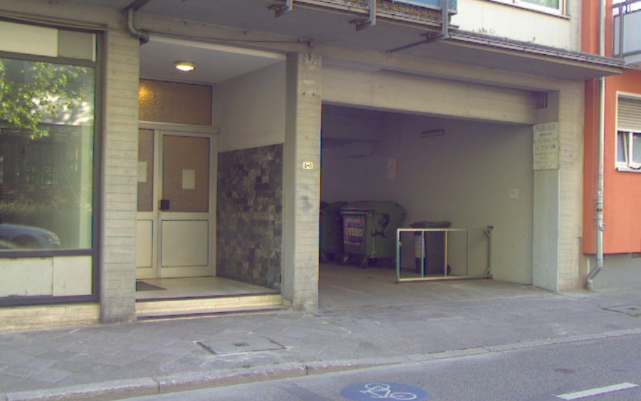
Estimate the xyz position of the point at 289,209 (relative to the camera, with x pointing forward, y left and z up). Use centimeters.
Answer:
(945, 43, -11)

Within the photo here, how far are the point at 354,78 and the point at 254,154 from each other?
1.91 meters

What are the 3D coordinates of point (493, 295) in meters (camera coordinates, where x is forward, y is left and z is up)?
(11.04, -2.68, -1.43)

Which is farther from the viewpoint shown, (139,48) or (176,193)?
(176,193)

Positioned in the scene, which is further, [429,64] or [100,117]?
[429,64]

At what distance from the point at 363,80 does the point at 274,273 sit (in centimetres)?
318

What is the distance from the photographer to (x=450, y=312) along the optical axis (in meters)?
9.48

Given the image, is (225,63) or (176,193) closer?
(225,63)

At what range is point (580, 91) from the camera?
12.6 metres

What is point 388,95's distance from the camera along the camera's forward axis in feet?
36.1

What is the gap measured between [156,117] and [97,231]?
3.32 metres

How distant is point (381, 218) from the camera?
1539cm

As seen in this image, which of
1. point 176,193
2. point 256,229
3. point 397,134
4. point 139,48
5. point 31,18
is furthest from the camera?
point 397,134

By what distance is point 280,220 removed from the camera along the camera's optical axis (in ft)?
31.5

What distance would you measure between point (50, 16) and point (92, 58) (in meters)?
0.63

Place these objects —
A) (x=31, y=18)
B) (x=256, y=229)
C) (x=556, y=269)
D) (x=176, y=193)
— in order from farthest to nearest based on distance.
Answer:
1. (x=556, y=269)
2. (x=176, y=193)
3. (x=256, y=229)
4. (x=31, y=18)

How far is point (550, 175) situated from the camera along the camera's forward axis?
40.4ft

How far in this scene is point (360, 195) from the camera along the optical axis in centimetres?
1592

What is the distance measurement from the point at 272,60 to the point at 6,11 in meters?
3.58

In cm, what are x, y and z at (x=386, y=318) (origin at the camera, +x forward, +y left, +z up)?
(894, -83, -144)

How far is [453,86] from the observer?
1173cm

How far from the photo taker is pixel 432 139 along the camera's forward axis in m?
15.1

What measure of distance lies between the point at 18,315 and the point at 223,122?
470 centimetres
